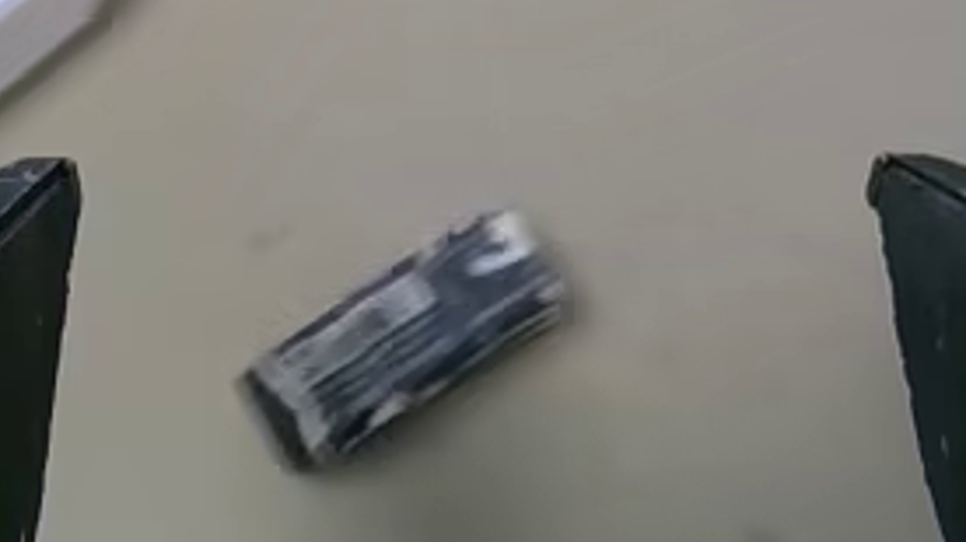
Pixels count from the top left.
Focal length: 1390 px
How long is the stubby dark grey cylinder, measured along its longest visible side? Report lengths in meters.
0.043
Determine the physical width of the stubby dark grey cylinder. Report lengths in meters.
0.017
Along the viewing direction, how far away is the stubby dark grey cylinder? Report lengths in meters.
0.177
